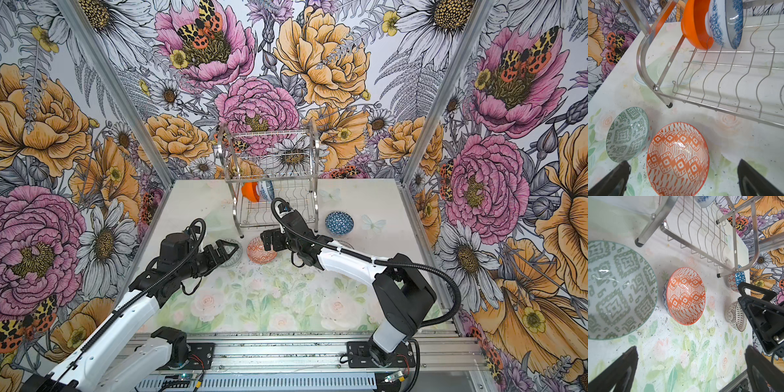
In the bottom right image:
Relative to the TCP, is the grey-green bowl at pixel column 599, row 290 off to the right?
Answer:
nope
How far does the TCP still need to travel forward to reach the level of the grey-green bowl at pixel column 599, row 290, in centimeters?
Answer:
9.2
